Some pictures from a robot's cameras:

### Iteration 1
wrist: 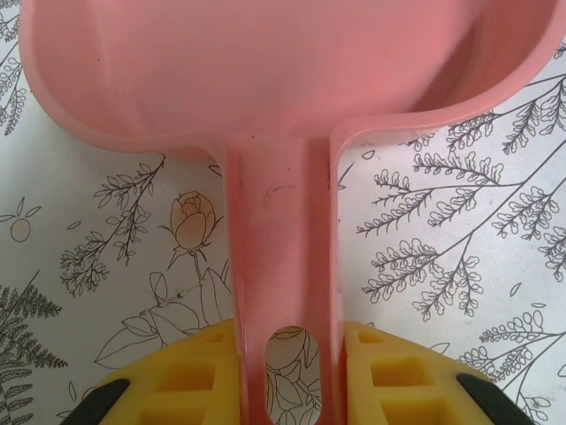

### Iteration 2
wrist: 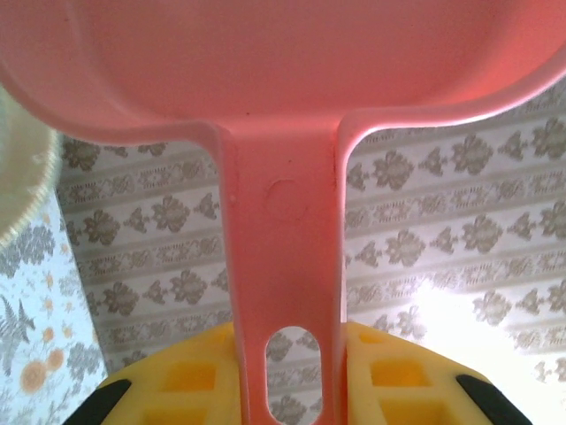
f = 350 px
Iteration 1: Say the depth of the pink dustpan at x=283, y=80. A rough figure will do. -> ~11 centimetres.
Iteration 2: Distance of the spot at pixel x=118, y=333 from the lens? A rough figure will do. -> ~66 centimetres.
